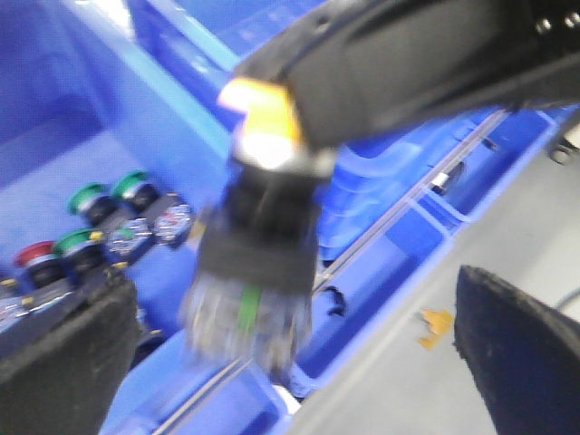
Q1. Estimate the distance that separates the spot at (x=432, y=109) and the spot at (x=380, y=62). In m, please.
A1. 0.015

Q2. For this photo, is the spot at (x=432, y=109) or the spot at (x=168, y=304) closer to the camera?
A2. spot at (x=432, y=109)

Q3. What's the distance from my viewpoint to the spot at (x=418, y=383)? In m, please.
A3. 1.104

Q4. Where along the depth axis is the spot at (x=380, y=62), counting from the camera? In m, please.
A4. 0.091

